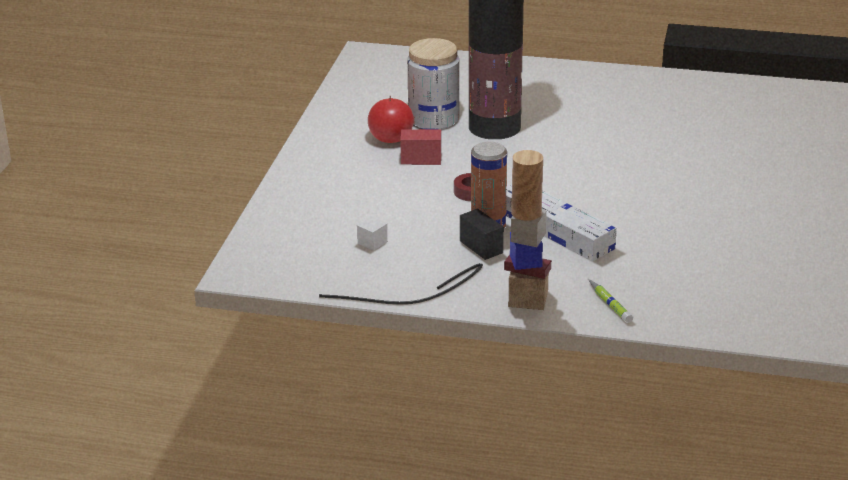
Prompt: From the camera, how far is the jar at pixel (433, 83)? (Unit: centimetres) No need to be exact. Number only.
Response: 264

Prompt: Who's farther from the camera here, point (377, 221) or point (547, 355)?
Response: point (547, 355)

Prompt: Next, the distance between the jar at pixel (433, 83) and the block at pixel (528, 230). (Unit: centimetres) No need to be exact. Number only.
Response: 54

Prompt: Quick one: point (572, 215) or point (590, 39), which is farther out from the camera?
Response: point (590, 39)

Prompt: Compare the cylinder at pixel (527, 185) with point (478, 38): which one is closer to the camera?
Response: cylinder at pixel (527, 185)

